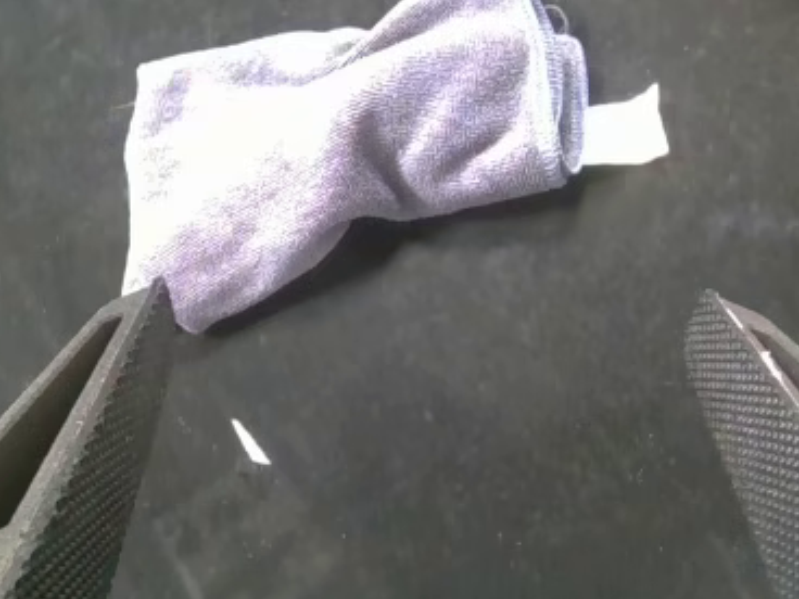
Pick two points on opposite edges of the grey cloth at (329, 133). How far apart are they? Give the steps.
True span ≈ 17.0 cm
Opposite edges: (131, 214), (569, 37)
Span in pixels = √((569 - 131)² + (214 - 37)²) = 472 px
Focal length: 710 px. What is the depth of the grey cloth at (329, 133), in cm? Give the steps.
Depth = focal length × true span / span in pixels = 710 × 17.0 / 472 = 25.6 cm
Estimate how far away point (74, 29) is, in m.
0.34
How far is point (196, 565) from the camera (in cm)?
23.3
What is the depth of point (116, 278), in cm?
28.2
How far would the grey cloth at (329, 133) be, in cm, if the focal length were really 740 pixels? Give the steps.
Depth = focal length × true span / span in pixels = 740 × 17.0 / 472 = 26.7 cm
